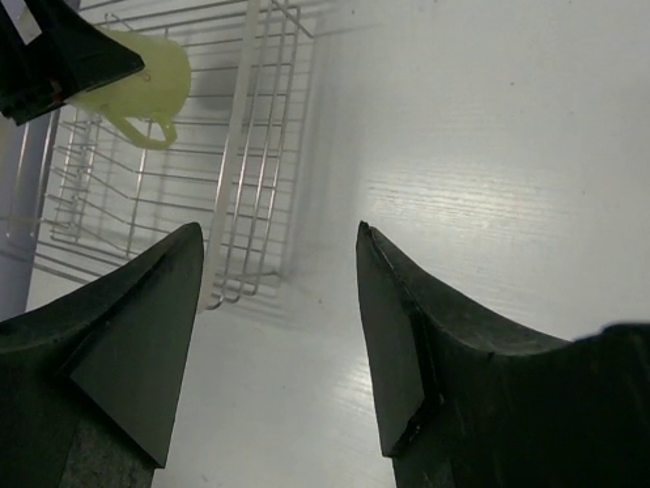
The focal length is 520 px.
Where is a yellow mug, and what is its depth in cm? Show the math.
Pixel: (135, 79)
Edges: (117, 131), (161, 37)
Size in pixels = sqrt((161 - 117)**2 + (131 - 37)**2) = 104 px
Actual size ~ 9.9 cm
Depth = focal length * actual size / size in pixels = 520 * 9.9 / 104 = 49.5 cm
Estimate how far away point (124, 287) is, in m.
0.10
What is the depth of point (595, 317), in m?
0.34
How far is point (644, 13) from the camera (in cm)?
34.5
